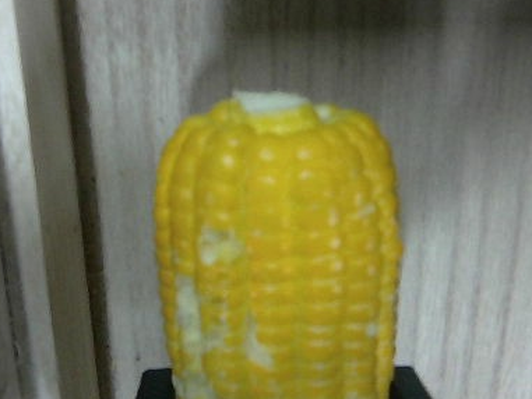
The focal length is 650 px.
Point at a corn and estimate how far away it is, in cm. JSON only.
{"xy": [277, 239], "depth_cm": 11.9}
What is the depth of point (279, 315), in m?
0.12
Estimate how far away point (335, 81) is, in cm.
17.1
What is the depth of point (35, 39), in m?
0.14
